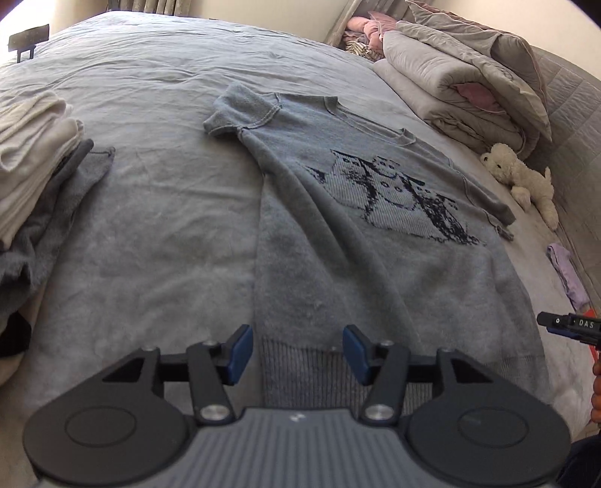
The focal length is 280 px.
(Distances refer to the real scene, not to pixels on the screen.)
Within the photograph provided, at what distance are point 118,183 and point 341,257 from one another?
21.5 cm

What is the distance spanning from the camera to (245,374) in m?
0.161

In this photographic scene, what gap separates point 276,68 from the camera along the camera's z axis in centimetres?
55.6

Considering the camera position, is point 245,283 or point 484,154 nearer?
point 245,283

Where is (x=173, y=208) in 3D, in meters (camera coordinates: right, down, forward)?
(-0.104, -0.046, 0.218)

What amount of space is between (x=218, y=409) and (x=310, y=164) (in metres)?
0.299

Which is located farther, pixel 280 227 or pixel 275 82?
pixel 275 82

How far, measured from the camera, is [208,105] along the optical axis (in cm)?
34.6

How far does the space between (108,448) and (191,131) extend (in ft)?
1.094

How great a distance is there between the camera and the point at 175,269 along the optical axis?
0.614 ft

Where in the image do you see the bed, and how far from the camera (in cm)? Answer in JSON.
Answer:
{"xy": [158, 210], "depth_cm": 21.1}

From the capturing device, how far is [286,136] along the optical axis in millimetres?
342

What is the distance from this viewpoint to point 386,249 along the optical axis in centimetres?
26.9

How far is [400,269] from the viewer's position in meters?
0.258

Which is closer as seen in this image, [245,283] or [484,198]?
[245,283]

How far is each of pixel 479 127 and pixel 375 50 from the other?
1.198 m

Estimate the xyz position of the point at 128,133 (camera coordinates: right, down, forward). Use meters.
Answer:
(-0.197, -0.154, 0.260)

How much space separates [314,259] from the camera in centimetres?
22.7
